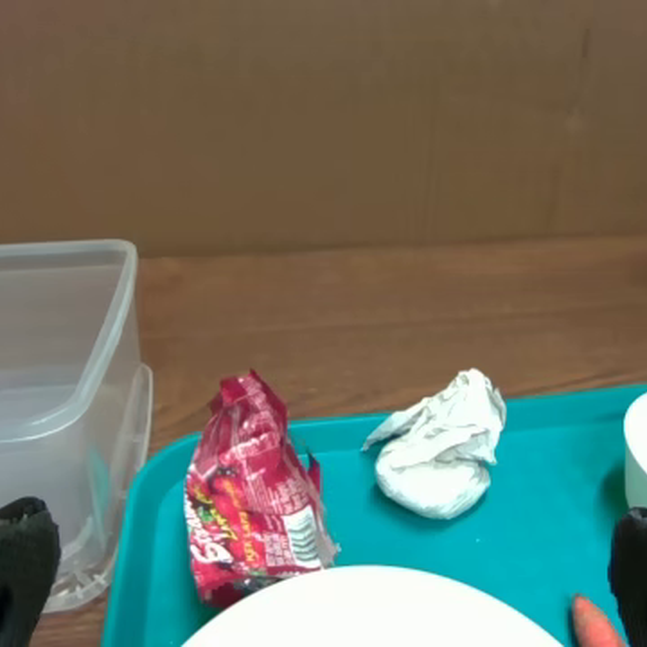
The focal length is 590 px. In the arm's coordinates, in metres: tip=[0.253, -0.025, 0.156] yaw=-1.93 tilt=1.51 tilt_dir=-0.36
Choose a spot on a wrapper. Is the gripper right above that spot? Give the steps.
Wrapper: at (254, 495)
Where the gripper would land: below the image
Offset right in the image ~ -0.038 m
Offset up in the image ~ 0.144 m
Image right, in the arm's axes = (cos(yaw), sin(yaw)) = (cos(-1.93), sin(-1.93)) = (-0.352, -0.936)
Image up, in the arm's axes = (-sin(yaw), cos(yaw)) = (0.936, -0.352)
Move = offset right * image right + offset up * image up = -0.038 * (-0.352, -0.936) + 0.144 * (0.936, -0.352) = (0.148, -0.015) m
New position = tip + move = (0.253, -0.025) + (0.148, -0.015) = (0.401, -0.040) m
Distance to move = sqrt(0.148**2 + (-0.015)**2) = 0.149 m
Lined up (within 0.02 m)? 0.149 >= 0.02, so no
